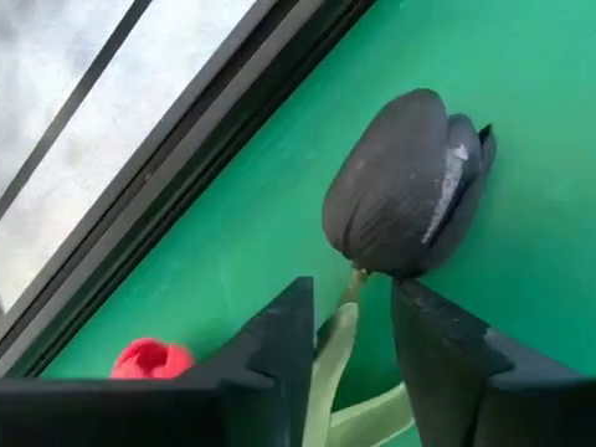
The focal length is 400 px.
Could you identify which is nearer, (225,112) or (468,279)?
(468,279)

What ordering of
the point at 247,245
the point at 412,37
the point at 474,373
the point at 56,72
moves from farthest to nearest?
the point at 56,72, the point at 247,245, the point at 412,37, the point at 474,373

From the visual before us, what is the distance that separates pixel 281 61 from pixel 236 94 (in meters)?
0.02

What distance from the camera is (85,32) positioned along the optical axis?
1.59 m

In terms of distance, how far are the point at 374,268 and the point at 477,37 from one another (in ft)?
0.25

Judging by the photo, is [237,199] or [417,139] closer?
[417,139]

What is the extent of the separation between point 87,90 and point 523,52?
175.6 cm

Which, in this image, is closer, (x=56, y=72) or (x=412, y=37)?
(x=412, y=37)

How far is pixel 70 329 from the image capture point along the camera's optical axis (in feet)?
0.60

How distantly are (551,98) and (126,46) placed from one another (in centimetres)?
163.5

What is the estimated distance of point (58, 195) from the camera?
163.5cm

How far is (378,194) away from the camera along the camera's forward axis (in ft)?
0.31

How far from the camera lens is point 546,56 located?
0.10m

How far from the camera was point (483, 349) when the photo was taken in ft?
0.21

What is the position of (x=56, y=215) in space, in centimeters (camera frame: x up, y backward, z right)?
(3.2, -163.7, -94.9)

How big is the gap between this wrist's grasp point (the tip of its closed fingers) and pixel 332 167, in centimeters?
4.5

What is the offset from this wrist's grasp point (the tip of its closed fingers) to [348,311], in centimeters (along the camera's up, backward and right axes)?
(-0.7, -0.6, -0.2)

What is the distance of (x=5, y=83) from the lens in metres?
1.82

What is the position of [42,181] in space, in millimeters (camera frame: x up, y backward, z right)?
(170, -1695, -1038)

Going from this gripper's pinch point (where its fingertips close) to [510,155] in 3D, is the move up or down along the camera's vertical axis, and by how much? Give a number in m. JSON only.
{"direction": "up", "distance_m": 0.036}

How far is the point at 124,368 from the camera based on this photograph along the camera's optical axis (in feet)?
0.43

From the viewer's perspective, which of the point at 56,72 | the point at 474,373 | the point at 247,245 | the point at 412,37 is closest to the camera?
the point at 474,373

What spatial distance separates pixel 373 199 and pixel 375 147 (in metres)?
0.01

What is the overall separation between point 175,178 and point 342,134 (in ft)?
0.20

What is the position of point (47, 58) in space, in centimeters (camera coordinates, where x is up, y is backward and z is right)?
(67.2, -169.0, -101.9)

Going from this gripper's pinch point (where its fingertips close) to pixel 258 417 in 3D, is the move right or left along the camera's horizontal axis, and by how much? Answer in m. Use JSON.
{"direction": "left", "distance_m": 0.020}

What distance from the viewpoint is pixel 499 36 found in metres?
0.11
